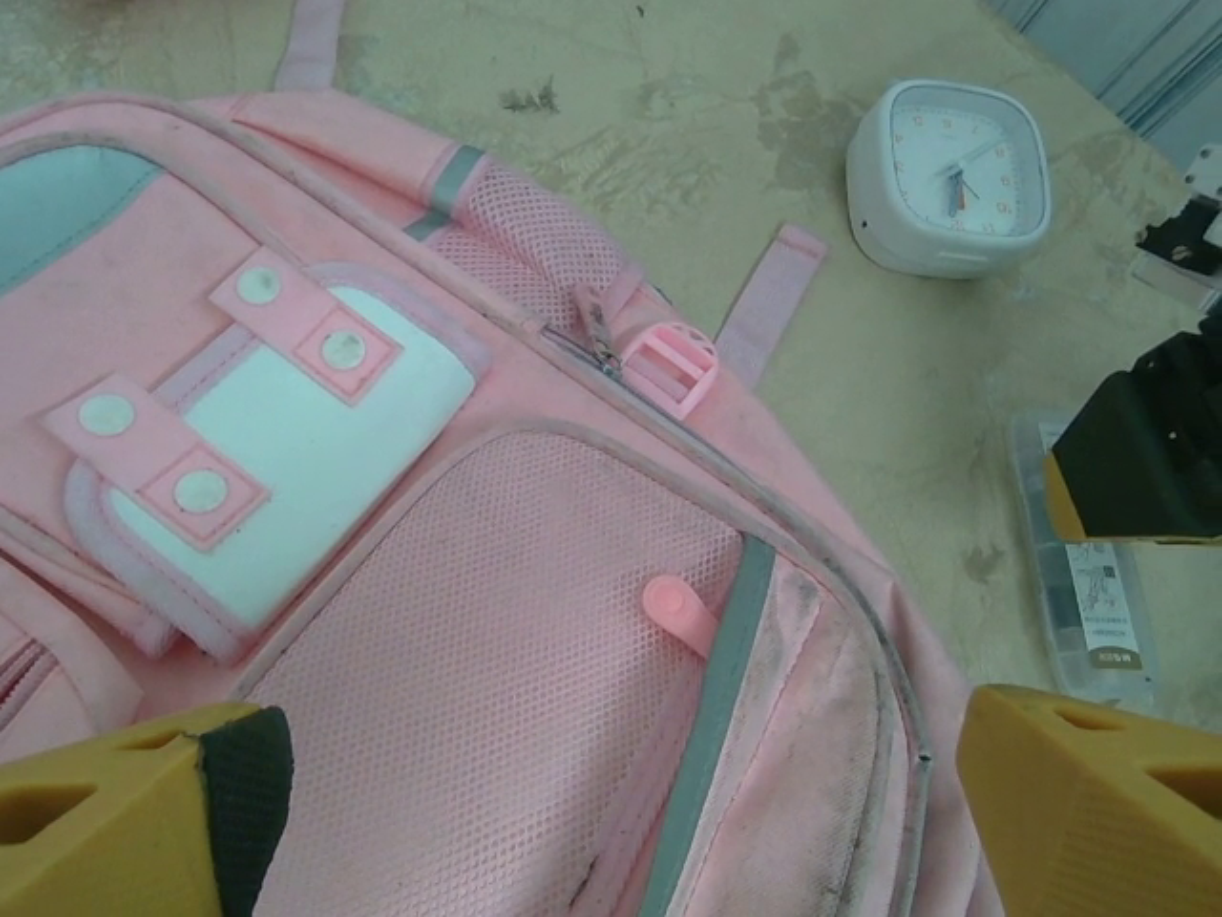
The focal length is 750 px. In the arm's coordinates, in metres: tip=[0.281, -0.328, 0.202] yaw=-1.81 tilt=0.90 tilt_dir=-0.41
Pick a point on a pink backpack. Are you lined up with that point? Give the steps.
Pink backpack: pixel (480, 575)
Spot straight below the gripper: (532, 766)
Gap right in the image ≈ -0.016 m
Gap up in the image ≈ 0.048 m
Image right, in the arm's axes = (cos(yaw), sin(yaw)) = (cos(-1.81), sin(-1.81)) = (-0.237, -0.972)
Image up, in the arm's axes = (-sin(yaw), cos(yaw)) = (0.972, -0.237)
Move = gap right * image right + gap up * image up = -0.016 * (-0.237, -0.972) + 0.048 * (0.972, -0.237) = (0.050, 0.004) m
Target = tip + move = (0.281, -0.328) + (0.050, 0.004) = (0.331, -0.324) m
Length of the move = sqrt(0.050^2 + 0.004^2) = 0.050 m
Lined up (within 0.02 m)? 0.050 >= 0.02, so no
